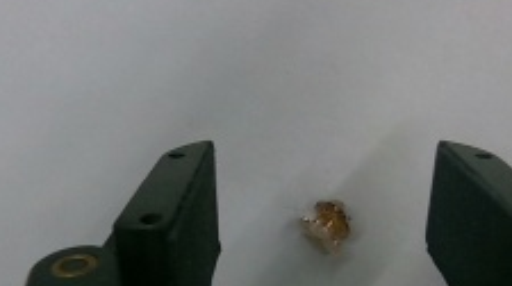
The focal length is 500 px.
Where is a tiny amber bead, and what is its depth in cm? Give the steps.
Pixel: (328, 223)
Edge pixels: (315, 241), (343, 208)
Size in pixels = √((343 − 315)² + (241 − 208)²) = 43 px
Physical size ≈ 1.1 cm
Depth = focal length × physical size / size in pixels = 500 × 1.1 / 43 = 12.8 cm
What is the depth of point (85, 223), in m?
0.14
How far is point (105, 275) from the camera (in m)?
0.07
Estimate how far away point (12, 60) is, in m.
0.14
